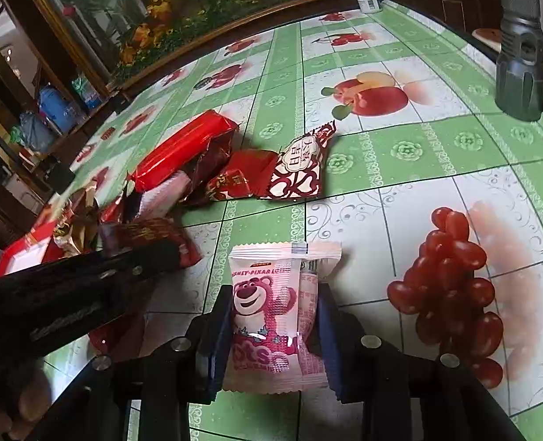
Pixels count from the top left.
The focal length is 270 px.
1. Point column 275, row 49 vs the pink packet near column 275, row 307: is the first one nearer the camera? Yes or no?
No
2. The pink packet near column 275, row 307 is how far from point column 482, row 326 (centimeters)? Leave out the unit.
9.4
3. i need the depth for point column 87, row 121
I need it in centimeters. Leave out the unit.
126.7
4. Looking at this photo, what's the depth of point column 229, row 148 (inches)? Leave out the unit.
8.0
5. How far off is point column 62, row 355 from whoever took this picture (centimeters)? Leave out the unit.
17.2
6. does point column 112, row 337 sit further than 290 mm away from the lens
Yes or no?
No
